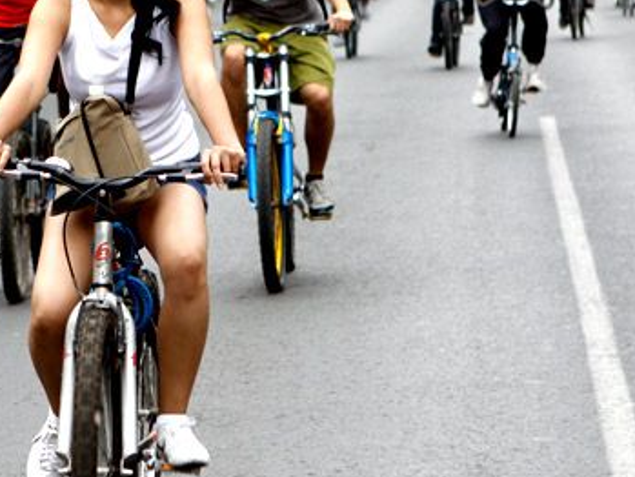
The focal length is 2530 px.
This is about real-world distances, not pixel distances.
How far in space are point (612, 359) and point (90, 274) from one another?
11.5 feet

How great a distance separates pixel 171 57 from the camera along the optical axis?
20.2 feet

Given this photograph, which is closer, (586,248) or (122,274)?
(122,274)

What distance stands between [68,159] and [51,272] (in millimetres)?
277

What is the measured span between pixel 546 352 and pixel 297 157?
290 inches

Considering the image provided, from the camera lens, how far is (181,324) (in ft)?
19.7

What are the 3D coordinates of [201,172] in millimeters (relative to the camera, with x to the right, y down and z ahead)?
(-263, -150, 5721)

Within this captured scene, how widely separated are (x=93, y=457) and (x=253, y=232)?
25.5 ft

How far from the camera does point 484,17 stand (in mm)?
17448

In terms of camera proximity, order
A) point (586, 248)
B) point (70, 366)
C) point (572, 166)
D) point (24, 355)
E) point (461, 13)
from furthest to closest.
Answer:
1. point (461, 13)
2. point (572, 166)
3. point (586, 248)
4. point (24, 355)
5. point (70, 366)

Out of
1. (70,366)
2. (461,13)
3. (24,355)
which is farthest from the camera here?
(461,13)

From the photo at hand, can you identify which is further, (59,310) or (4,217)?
(4,217)

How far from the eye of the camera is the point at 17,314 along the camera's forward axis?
34.1 feet

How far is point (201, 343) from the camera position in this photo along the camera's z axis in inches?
238

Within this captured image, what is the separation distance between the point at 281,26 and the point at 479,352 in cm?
268

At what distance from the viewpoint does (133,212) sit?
19.7 feet

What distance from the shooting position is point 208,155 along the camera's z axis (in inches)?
222

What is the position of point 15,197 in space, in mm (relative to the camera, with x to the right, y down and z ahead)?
(-1246, -169, 10424)

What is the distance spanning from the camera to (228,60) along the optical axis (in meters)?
11.2

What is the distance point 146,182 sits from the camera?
5899 mm

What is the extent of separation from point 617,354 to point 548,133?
9254mm

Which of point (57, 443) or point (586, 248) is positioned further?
point (586, 248)

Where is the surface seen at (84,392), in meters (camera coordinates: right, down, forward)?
(-0.49, 0.32, 5.30)
